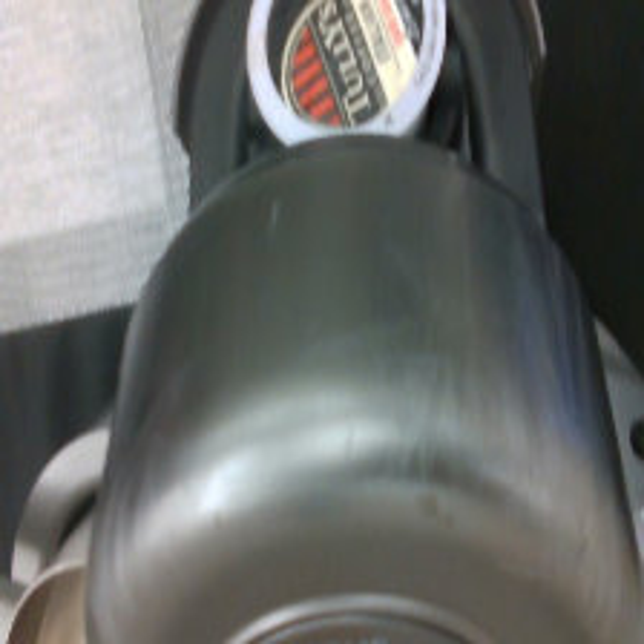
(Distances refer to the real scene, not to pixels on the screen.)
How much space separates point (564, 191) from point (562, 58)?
0.055 m

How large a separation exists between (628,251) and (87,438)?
0.340 metres

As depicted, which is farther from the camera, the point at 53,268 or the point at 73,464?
the point at 53,268

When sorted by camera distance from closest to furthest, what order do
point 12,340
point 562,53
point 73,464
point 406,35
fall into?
point 406,35 < point 73,464 < point 562,53 < point 12,340

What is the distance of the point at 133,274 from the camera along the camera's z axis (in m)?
0.502

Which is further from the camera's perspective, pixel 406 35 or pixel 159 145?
pixel 159 145

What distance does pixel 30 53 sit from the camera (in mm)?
485

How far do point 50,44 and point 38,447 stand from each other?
0.195m

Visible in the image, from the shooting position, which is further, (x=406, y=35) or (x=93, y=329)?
(x=93, y=329)

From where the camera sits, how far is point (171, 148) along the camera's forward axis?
0.484m

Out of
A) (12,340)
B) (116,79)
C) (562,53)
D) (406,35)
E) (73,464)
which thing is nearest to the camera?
(406,35)

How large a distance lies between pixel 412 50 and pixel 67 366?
40.8 centimetres

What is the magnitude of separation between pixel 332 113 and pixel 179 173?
1.079 feet

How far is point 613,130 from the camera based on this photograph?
0.452 metres

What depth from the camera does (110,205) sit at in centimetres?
49.6

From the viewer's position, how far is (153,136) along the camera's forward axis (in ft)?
1.590

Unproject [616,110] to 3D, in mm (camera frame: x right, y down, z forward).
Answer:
(179, -89, 450)

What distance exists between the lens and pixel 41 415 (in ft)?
1.725

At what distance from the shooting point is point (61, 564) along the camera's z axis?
0.332 m

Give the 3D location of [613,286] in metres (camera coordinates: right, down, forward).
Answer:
(0.184, -0.016, 0.466)

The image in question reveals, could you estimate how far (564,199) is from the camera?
46.1cm

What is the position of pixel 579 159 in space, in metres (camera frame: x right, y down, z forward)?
(0.158, -0.070, 0.457)

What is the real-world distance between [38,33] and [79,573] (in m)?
0.247
